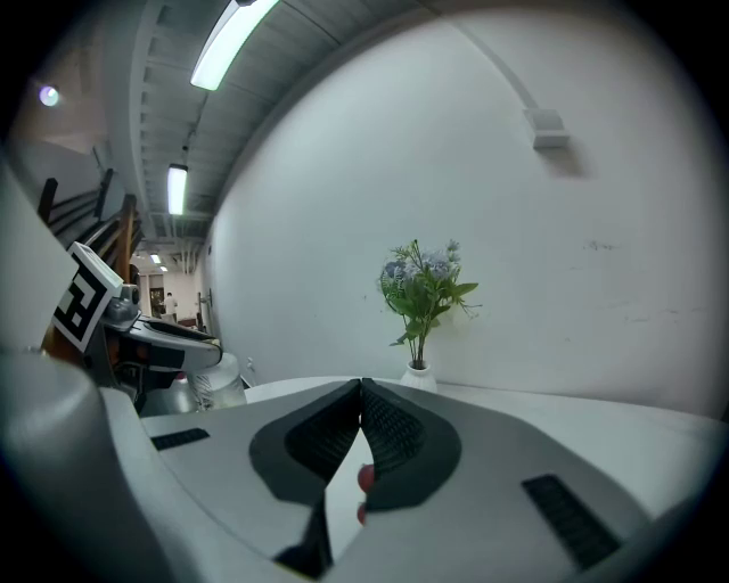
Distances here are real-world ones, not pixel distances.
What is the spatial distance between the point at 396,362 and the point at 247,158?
196.0 centimetres

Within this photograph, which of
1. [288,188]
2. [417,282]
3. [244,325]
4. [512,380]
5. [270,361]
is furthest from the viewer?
[244,325]

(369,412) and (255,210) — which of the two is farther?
(255,210)

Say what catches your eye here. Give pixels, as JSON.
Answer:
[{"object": "bottle", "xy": [224, 383]}]

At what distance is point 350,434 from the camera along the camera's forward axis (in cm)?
8.8

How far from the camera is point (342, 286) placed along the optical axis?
1.774 ft

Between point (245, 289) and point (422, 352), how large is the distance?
128.9cm

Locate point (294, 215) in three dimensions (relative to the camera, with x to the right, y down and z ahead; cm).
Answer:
(-30.7, -32.9, 68.5)

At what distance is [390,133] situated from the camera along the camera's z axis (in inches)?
15.64

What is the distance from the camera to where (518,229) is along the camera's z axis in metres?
0.260

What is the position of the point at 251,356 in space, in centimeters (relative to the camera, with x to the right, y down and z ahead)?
(-89.3, 51.7, 116.2)

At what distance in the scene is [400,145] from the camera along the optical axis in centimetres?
38.5

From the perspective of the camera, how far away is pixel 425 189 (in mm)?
364

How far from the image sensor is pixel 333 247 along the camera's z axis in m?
0.554

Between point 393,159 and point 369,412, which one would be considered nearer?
point 369,412

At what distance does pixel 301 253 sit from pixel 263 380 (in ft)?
3.299

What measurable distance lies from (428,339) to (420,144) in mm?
496

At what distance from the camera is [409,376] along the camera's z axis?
0.246 meters
